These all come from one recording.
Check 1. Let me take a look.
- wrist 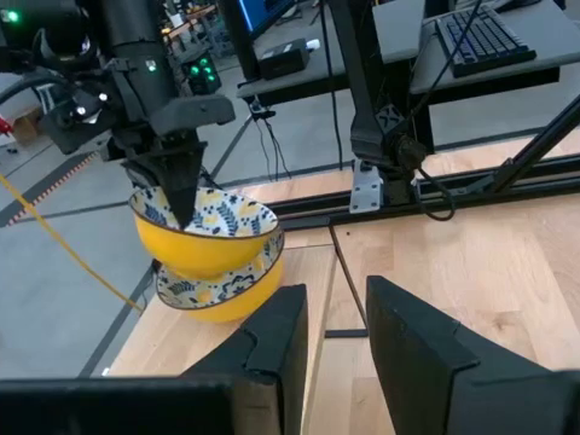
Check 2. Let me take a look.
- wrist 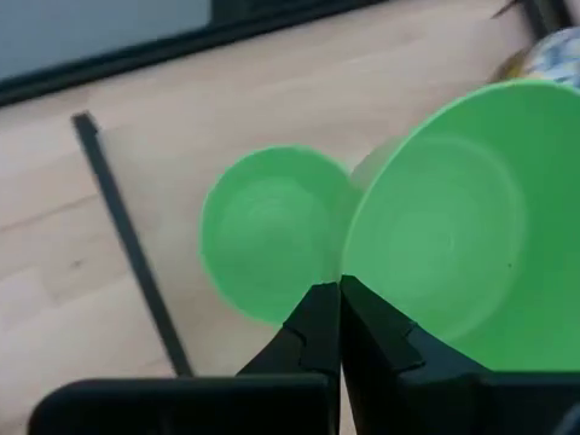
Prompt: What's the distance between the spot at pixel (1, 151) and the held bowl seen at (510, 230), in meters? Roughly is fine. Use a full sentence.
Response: A straight line from the spot at pixel (1, 151) to the held bowl seen at (510, 230) would be 0.4 meters long.

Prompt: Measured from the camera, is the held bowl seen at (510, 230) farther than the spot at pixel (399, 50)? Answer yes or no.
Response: No.

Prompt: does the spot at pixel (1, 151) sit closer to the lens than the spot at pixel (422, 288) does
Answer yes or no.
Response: No.

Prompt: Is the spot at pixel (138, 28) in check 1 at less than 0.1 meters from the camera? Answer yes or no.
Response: No.

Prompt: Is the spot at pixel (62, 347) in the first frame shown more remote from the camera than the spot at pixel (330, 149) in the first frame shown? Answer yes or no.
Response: No.

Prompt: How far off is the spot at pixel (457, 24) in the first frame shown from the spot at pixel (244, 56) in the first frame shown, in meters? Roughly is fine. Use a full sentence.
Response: The spot at pixel (457, 24) in the first frame shown lies at a distance from the spot at pixel (244, 56) in the first frame shown of about 0.6 meters.

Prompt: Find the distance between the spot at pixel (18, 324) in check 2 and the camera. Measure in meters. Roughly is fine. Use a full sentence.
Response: The distance between the lens and the spot at pixel (18, 324) in check 2 is 0.3 meters.

